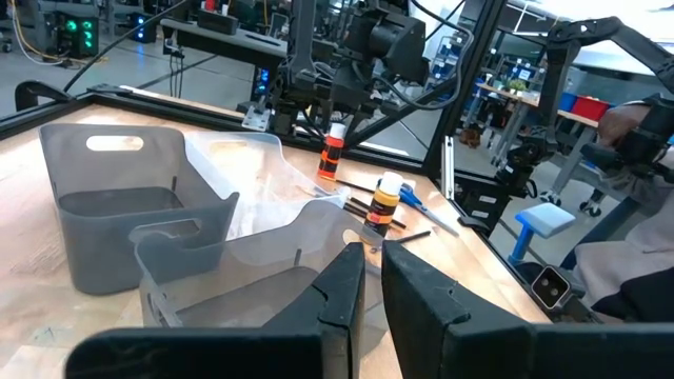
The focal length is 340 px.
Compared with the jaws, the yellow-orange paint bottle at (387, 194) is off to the right.
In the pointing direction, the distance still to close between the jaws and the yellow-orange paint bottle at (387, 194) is 12.7 inches.
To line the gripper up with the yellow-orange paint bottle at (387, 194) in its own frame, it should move 2.0 inches right and 3.7 inches down.
